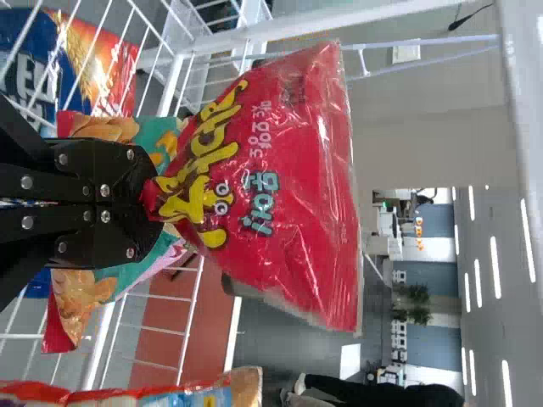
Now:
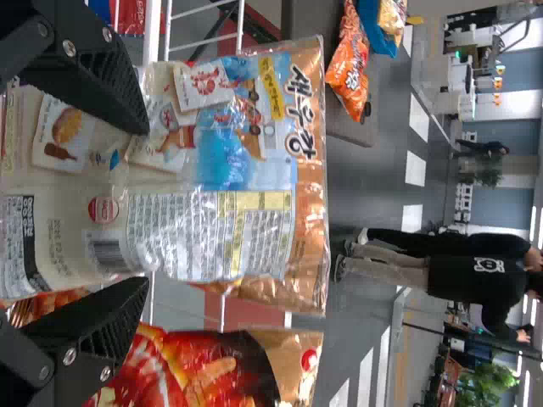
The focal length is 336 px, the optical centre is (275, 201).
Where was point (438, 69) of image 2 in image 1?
[369, 217]
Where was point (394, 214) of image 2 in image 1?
[332, 355]
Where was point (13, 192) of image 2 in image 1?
out of view
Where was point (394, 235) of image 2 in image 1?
[333, 382]
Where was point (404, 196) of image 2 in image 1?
[342, 334]
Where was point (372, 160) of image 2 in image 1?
hidden
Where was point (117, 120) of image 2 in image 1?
out of view
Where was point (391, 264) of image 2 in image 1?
out of view
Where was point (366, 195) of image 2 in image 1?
[304, 335]
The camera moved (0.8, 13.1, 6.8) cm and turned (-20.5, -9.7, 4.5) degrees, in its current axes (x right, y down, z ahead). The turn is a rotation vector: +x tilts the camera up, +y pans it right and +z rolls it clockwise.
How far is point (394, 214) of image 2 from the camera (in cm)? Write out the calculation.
In image 1: (332, 355)
Lens distortion: small
With the camera's turn undone = (332, 355) rotated by (20.5, 9.7, -4.5) degrees = (392, 222)
Disparity in y = 222 - 214 = 8 px, too small to triangulate
Estimated depth ≈ 453.1 cm
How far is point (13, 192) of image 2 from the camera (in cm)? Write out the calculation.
In image 1: out of view, so can't triangulate
Estimated depth ≈ 17.7 cm
